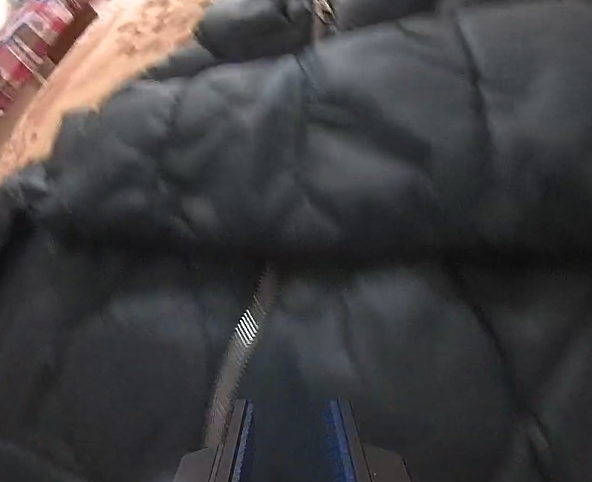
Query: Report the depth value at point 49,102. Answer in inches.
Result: around 24.1 inches
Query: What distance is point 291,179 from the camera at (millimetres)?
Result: around 230 millimetres
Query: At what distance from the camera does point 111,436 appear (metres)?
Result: around 0.185 metres
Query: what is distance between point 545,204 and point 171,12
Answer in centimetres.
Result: around 58.9 centimetres
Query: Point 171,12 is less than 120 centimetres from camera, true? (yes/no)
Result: yes
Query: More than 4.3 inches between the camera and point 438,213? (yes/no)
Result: yes
